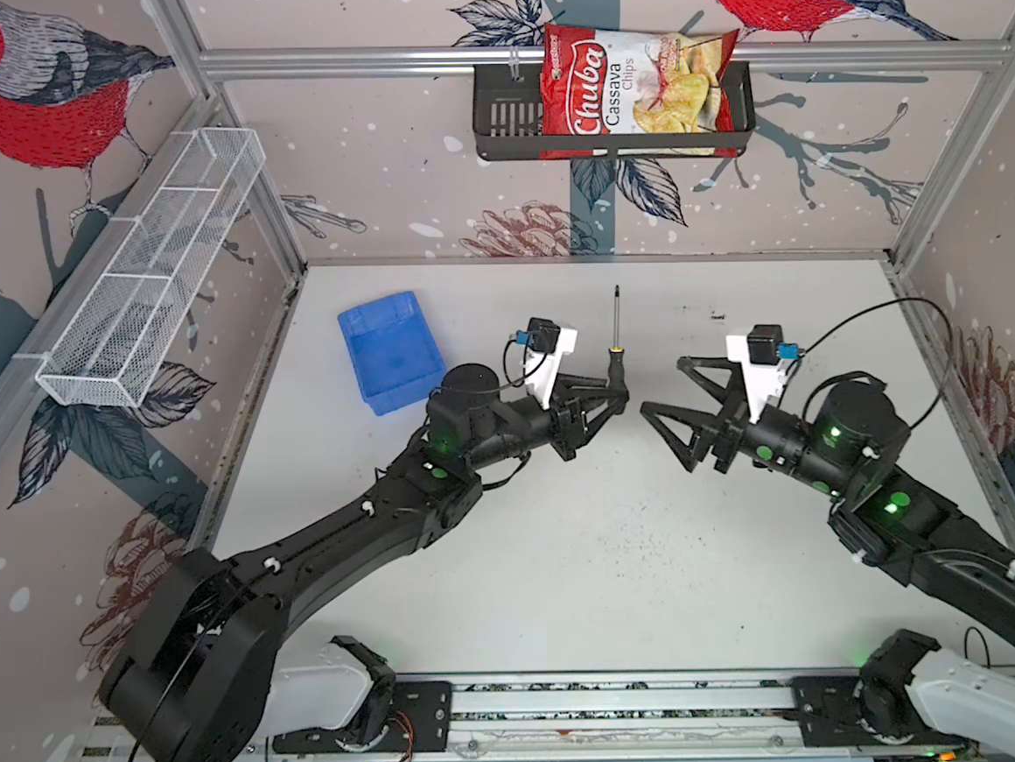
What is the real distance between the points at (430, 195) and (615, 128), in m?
0.424
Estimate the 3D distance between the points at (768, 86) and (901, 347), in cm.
50.8
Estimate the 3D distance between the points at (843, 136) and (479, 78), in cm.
61.5
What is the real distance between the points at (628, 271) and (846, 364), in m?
0.432
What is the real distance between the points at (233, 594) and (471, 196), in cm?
84.3
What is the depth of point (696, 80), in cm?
87.5
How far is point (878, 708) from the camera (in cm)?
66.3
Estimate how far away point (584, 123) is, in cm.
89.8
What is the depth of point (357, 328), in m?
1.101
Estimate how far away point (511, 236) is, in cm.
124.0
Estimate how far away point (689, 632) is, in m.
0.812
